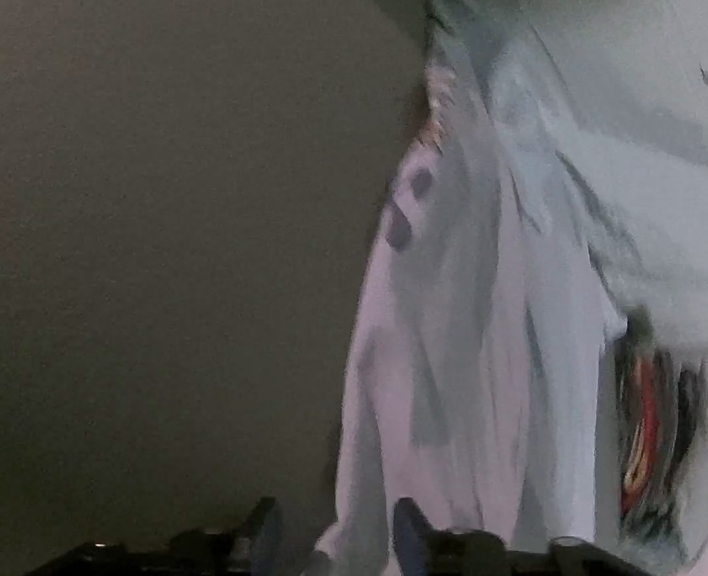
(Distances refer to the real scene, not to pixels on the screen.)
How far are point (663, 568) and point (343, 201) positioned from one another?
789 mm

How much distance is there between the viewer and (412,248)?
0.261 metres

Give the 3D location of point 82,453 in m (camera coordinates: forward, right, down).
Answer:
(0.120, -0.078, 0.044)

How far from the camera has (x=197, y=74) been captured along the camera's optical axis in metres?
0.200

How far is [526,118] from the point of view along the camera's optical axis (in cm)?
52.2

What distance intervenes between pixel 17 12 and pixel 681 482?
0.798 metres

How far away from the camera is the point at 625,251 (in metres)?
0.746

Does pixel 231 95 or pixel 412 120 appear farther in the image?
pixel 412 120

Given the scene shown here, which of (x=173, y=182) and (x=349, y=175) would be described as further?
(x=349, y=175)

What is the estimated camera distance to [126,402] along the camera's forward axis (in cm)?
13.7

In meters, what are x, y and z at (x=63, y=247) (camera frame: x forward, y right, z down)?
(0.135, -0.089, -0.016)

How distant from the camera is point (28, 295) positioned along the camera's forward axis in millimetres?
122

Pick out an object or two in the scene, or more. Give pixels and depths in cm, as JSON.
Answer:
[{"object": "grey wall", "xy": [75, 210], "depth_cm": 14.1}]

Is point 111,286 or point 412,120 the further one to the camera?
point 412,120

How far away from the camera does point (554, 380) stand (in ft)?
1.398

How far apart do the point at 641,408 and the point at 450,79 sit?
54.9 cm

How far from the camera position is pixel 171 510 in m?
0.135

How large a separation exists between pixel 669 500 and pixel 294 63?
671 millimetres
